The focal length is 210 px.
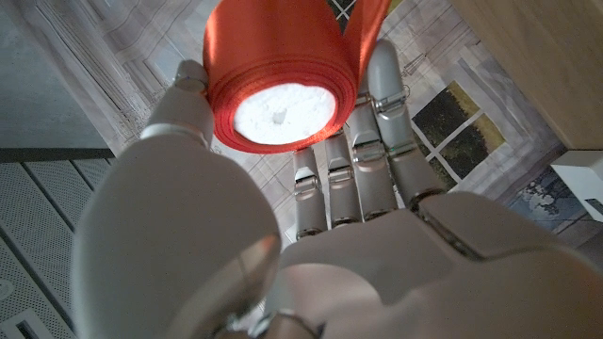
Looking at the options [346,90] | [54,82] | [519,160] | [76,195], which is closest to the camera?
[346,90]

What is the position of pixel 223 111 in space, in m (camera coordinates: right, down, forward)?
(-0.033, -0.026, 0.095)

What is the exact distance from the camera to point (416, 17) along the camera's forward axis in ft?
1.476

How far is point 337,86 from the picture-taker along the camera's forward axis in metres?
0.096

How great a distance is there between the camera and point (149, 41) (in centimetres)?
54.5

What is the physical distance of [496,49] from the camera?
0.425 metres

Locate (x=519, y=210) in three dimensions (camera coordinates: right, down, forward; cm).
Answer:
(49.0, 7.2, 46.1)

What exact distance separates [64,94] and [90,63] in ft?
2.337

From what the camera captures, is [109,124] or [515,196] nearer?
[515,196]

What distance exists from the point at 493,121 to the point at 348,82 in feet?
1.760

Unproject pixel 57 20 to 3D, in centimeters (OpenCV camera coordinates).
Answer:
(-65.9, -39.1, 57.6)

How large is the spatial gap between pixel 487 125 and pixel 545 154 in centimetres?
13.7

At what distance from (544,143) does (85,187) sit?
1.869 meters

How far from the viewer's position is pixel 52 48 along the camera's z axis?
579mm

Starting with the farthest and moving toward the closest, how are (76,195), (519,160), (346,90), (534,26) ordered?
(76,195) → (519,160) → (534,26) → (346,90)

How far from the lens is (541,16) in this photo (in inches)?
13.10

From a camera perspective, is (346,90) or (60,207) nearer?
(346,90)

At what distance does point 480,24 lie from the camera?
1.378ft

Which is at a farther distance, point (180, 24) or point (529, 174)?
point (180, 24)

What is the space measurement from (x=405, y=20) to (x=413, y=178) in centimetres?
50.9

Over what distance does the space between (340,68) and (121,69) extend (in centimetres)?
71.1

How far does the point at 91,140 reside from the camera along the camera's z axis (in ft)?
4.403

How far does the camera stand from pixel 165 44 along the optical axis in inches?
21.15
